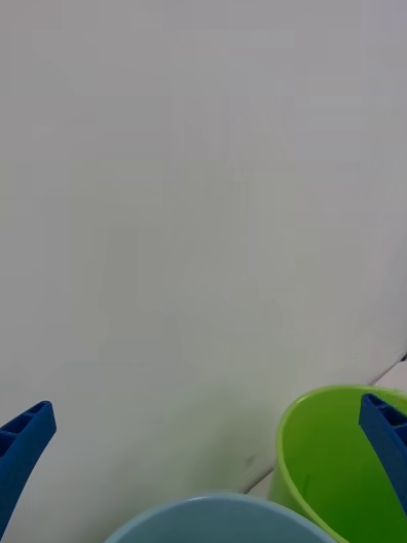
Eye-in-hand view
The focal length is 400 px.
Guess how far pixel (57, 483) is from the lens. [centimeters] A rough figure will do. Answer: Around 28 cm
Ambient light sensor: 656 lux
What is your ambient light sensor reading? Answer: My ambient light sensor reads 656 lux.
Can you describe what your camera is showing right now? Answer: A bright green, open-topped container and the rim of a light blue one sit in front of a pale wall, with blue gripper fingers at both sides.
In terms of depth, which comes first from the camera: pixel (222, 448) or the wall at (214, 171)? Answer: The wall at (214, 171)
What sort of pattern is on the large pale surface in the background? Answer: None, it's plain
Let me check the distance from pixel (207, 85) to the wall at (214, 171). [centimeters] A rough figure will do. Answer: Around 5 cm
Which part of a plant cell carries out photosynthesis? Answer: Photosynthesis takes place in the chloroplasts.
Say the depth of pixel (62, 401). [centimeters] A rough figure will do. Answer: Around 26 cm
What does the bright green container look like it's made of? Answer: Smooth plastic
